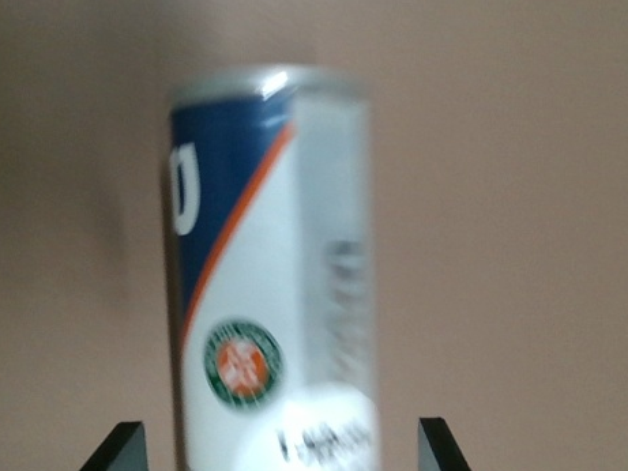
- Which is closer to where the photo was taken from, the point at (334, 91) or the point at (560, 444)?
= point at (334, 91)
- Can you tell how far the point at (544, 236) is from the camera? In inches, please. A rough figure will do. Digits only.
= 11
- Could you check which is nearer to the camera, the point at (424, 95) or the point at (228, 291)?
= point at (228, 291)
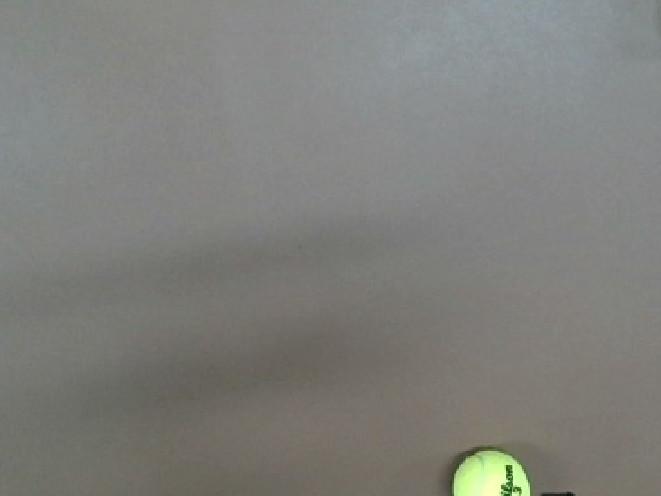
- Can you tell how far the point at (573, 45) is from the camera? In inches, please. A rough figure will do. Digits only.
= 22
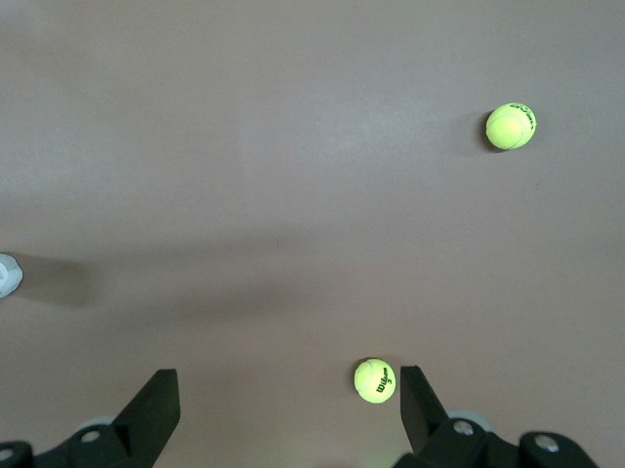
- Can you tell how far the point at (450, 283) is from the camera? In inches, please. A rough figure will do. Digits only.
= 25
